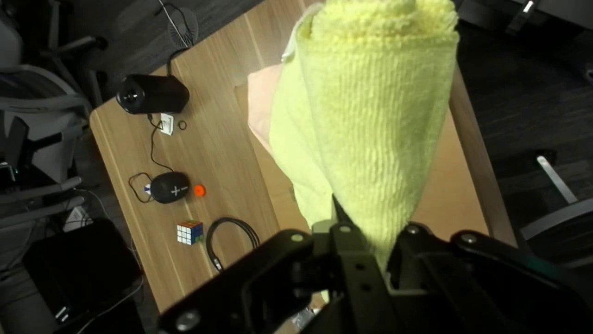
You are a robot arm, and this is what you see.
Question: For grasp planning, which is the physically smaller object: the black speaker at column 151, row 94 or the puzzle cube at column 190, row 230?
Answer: the puzzle cube

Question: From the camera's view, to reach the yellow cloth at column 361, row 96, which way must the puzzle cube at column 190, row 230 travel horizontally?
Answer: right

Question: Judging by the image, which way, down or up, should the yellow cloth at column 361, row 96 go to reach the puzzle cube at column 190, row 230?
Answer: down

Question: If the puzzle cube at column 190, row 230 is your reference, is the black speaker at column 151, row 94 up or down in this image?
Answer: up

